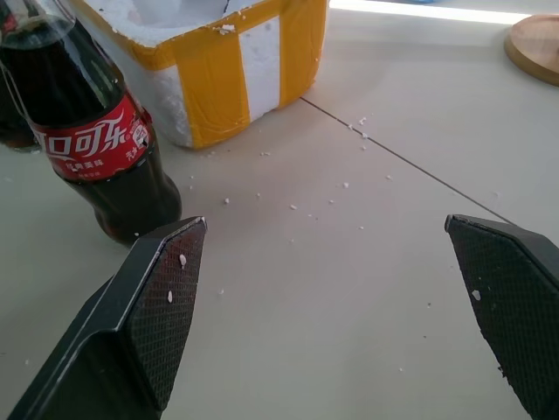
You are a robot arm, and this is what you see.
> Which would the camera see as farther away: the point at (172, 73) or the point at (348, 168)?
The point at (348, 168).
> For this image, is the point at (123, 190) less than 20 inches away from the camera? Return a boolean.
True
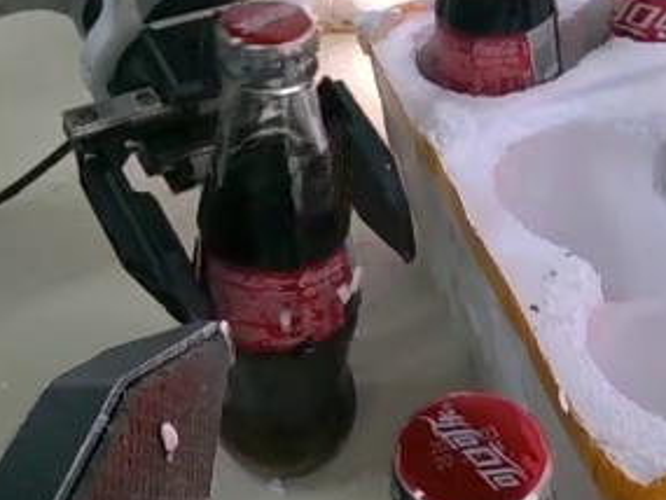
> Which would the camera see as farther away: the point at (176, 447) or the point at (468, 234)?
The point at (468, 234).
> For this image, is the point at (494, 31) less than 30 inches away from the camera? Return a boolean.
True
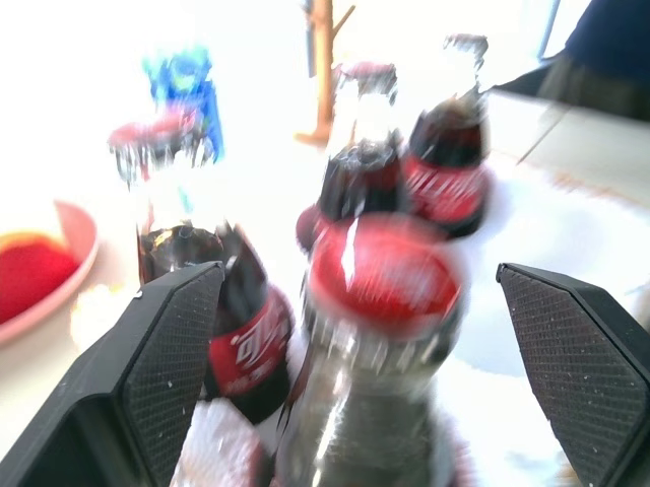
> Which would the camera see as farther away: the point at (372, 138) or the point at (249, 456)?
The point at (372, 138).
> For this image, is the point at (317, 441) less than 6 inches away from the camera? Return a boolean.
True
